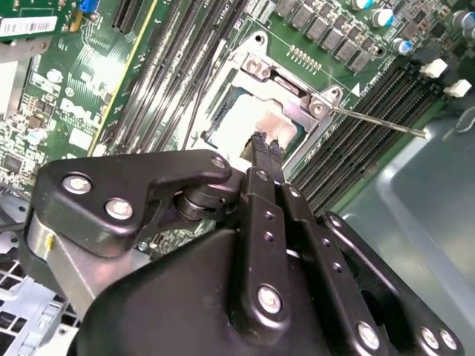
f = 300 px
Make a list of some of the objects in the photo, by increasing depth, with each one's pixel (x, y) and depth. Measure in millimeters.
black memory slot: [127, 12], 150 mm
black memory slot: [236, 12], 157 mm
green computer motherboard: [116, 76], 177 mm

